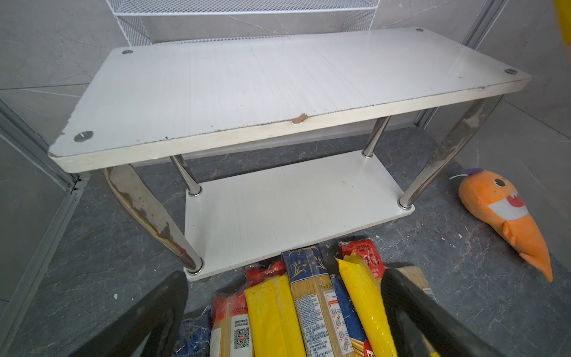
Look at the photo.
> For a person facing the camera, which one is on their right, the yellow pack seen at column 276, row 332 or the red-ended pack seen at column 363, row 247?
The yellow pack.
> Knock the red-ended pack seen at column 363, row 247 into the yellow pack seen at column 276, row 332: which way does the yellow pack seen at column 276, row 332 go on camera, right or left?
Left.
